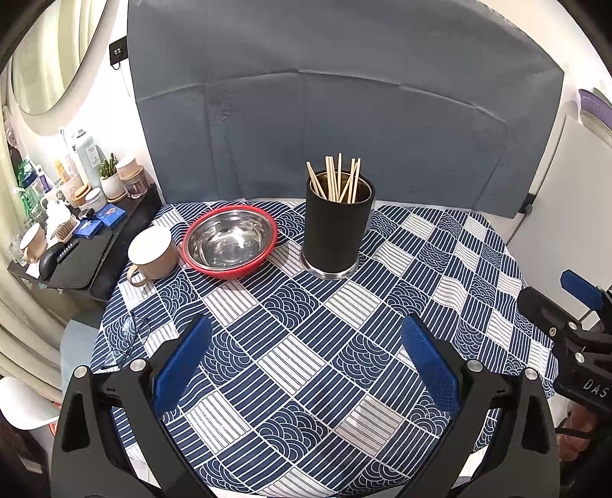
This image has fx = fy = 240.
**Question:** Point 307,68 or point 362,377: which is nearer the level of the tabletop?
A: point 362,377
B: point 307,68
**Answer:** A

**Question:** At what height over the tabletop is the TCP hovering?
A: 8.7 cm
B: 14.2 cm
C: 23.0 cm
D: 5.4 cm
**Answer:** C

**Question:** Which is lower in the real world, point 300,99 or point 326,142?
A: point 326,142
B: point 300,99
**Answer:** A

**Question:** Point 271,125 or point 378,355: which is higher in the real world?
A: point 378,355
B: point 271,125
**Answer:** B

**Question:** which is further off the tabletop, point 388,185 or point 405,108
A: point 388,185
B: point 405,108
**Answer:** B

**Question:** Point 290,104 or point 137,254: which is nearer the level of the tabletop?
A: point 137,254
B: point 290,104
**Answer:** A

